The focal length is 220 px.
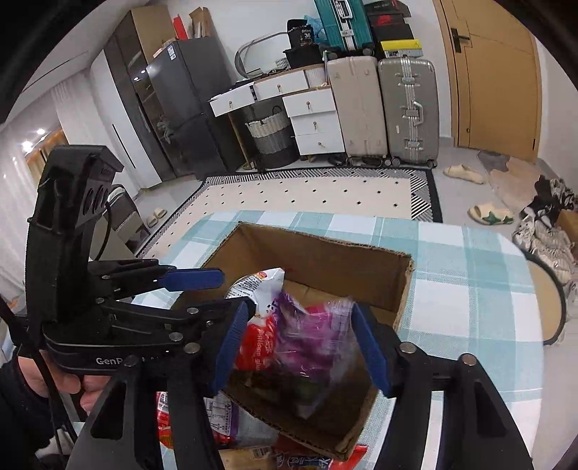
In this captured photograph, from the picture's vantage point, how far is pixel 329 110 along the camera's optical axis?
125.7cm

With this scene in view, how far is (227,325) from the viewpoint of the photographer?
9.1 cm

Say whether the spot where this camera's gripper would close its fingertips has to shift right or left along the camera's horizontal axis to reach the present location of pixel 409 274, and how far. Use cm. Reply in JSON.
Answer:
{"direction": "right", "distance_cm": 7.9}

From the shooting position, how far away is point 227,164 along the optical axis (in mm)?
1905

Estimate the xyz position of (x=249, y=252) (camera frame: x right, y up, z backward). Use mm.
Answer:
(-63, -2, -277)

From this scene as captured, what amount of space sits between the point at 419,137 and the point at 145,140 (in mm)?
2921

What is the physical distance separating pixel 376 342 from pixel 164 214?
2.26m

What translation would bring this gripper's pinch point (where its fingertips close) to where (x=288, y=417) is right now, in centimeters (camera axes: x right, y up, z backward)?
(-1.1, -11.5, -3.0)

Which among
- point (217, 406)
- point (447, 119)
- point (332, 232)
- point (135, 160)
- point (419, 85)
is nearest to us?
point (217, 406)

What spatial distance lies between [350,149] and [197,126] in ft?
4.54

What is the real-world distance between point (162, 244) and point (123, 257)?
380 millimetres

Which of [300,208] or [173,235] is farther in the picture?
[173,235]

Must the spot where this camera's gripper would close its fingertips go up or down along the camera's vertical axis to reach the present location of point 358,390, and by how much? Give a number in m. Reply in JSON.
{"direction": "down", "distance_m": 0.101}

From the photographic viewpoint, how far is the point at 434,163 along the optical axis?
1.21m

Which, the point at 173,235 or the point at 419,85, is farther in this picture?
the point at 173,235

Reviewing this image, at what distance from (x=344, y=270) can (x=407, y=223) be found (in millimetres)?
188

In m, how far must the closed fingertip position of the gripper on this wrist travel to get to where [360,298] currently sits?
0.13

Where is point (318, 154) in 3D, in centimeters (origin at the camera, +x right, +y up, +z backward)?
(16.0, 79.9, -170.9)

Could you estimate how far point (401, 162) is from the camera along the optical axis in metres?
1.33

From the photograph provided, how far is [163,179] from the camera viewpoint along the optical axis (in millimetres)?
2507

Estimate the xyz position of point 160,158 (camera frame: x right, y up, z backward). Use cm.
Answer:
(-174.0, 115.8, -220.7)

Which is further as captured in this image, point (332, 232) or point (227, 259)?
point (332, 232)

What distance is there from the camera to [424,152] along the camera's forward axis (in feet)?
3.87

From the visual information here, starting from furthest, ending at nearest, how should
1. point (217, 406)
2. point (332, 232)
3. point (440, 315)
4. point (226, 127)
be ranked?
point (226, 127) > point (332, 232) > point (440, 315) > point (217, 406)

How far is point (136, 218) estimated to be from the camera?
150.5cm

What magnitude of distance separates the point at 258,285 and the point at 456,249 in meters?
0.28

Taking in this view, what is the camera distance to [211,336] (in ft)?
0.27
